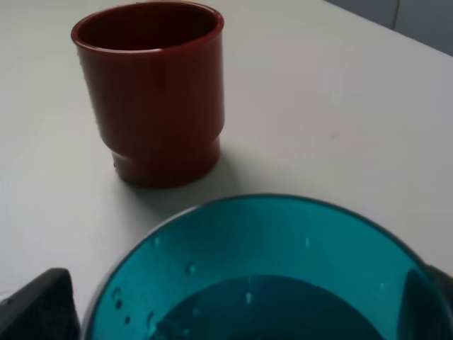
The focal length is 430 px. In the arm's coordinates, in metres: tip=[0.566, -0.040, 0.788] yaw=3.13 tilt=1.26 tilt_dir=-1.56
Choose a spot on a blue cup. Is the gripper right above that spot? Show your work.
Blue cup: pixel (282, 267)
Going straight down, the gripper lands at: (238, 291)
Error right in the picture ≈ 0.013 m
Error up in the picture ≈ 0.005 m
Picture right, in the arm's axes = (cos(yaw), sin(yaw)) = (cos(3.13), sin(3.13)) = (-1.000, 0.012)
Picture up, in the arm's axes = (-sin(yaw), cos(yaw)) = (-0.012, -1.000)
Move = error right * picture right + error up * picture up = 0.013 * (-1.000, 0.012) + 0.005 * (-0.012, -1.000) = (-0.013, -0.005) m
Goal = tip + move = (0.566, -0.040) + (-0.013, -0.005) = (0.553, -0.045) m
Distance to move = sqrt((-0.013)^2 + (-0.005)^2) = 0.014 m
Lined up (within 0.02 m)? 0.014 < 0.02, so yes
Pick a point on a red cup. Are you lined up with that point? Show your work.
Red cup: pixel (150, 56)
Going straight down, the gripper lands at: (238, 291)
Error right in the picture ≈ -0.035 m
Error up in the picture ≈ 0.119 m
Picture right, in the arm's axes = (cos(yaw), sin(yaw)) = (cos(3.13), sin(3.13)) = (-1.000, 0.012)
Picture up, in the arm's axes = (-sin(yaw), cos(yaw)) = (-0.012, -1.000)
Move = error right * picture right + error up * picture up = -0.035 * (-1.000, 0.012) + 0.119 * (-0.012, -1.000) = (0.034, -0.119) m
Goal = tip + move = (0.566, -0.040) + (0.034, -0.119) = (0.600, -0.159) m
Distance to move = sqrt(0.034^2 + (-0.119)^2) = 0.124 m
Lined up (within 0.02 m)? 0.124 >= 0.02, so no
